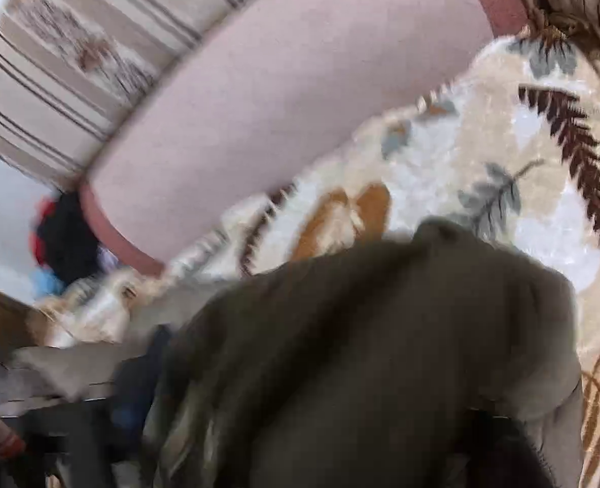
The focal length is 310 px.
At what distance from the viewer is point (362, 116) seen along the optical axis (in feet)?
1.17

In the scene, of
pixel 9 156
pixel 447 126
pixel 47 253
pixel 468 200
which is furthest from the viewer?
pixel 47 253

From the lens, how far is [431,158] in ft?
0.98

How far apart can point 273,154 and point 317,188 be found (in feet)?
0.23

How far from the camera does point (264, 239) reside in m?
0.39

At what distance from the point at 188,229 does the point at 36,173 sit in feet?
1.00

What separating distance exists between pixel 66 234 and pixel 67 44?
19.13 inches

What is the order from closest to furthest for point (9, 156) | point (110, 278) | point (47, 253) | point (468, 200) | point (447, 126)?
point (468, 200) < point (447, 126) < point (9, 156) < point (110, 278) < point (47, 253)

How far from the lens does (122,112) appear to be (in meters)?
0.36

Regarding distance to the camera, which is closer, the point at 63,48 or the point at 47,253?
the point at 63,48

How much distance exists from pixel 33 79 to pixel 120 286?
42.7 centimetres

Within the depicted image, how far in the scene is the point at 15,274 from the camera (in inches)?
34.63

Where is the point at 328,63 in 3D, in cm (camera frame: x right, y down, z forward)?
(3.9, -20.5, 31.4)

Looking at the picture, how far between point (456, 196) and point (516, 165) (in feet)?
0.23

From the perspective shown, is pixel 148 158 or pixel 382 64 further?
pixel 148 158

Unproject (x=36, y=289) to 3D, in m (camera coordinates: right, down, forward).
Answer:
(-1.086, 0.191, 0.946)

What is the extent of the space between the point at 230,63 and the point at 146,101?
0.14 metres

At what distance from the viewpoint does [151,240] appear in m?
0.46

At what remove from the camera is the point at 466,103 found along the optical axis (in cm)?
29.3

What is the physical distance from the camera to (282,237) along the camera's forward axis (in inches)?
14.68

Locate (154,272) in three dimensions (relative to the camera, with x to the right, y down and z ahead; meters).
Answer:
(-0.259, 0.051, 0.515)

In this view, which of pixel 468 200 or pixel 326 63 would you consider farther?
pixel 326 63

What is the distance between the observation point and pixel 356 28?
0.950ft
